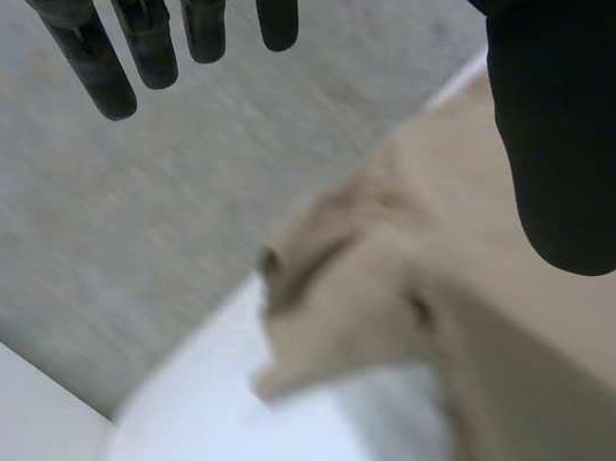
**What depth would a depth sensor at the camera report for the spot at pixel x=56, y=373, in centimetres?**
65.1

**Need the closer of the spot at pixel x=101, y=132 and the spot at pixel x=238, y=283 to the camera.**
spot at pixel x=101, y=132

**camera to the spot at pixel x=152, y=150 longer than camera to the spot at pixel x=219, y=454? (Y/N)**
Y

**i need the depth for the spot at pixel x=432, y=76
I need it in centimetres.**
70.3

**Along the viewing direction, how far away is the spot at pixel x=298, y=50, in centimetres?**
64.4

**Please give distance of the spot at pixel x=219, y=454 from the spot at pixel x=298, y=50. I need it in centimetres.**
52.4

